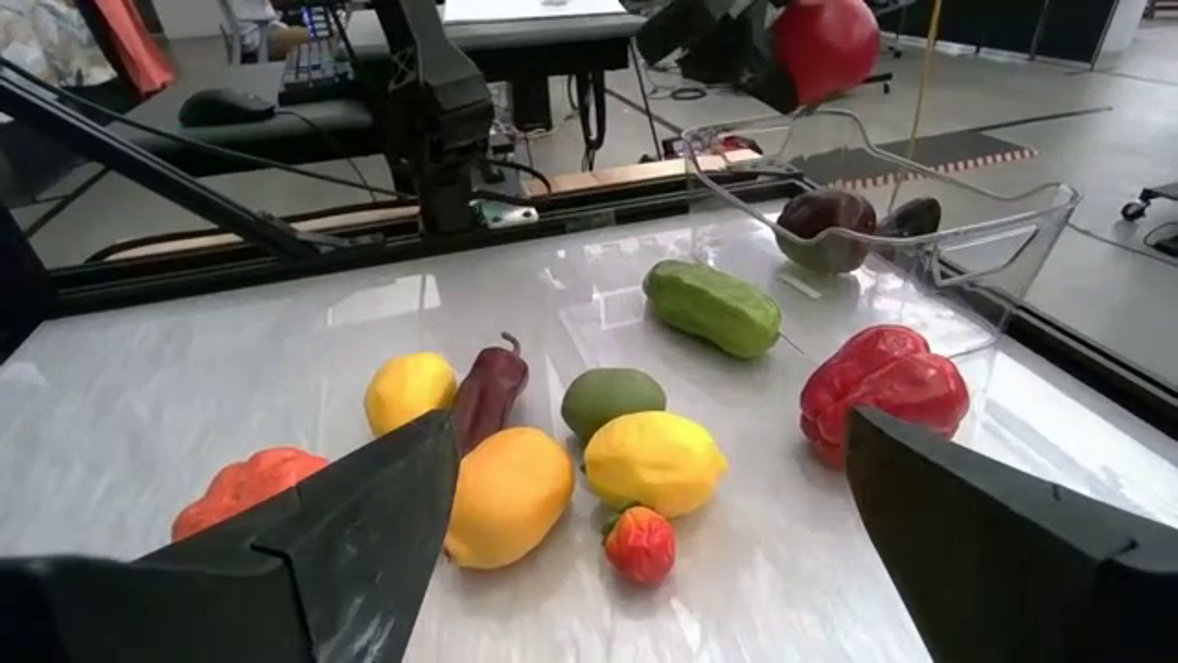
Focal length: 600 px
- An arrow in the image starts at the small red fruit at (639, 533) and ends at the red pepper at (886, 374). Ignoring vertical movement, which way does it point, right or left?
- Right
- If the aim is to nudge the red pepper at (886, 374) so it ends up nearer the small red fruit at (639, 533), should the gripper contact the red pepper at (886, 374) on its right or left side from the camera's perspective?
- Right
